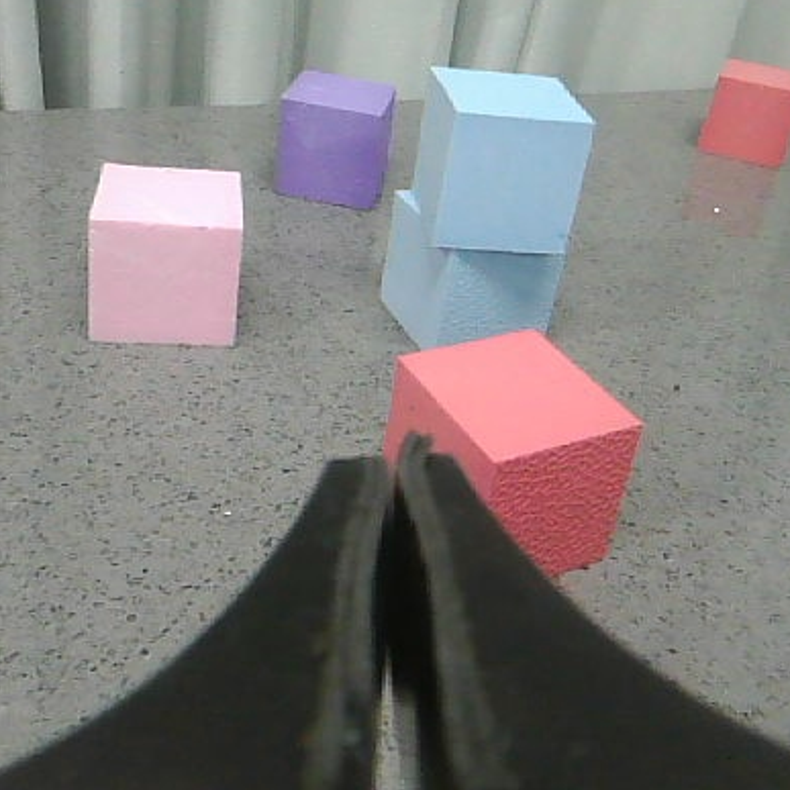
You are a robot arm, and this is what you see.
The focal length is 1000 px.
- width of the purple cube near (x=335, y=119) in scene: 6 centimetres
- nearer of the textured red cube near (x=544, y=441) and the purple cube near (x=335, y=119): The textured red cube
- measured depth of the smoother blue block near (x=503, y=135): 40 centimetres
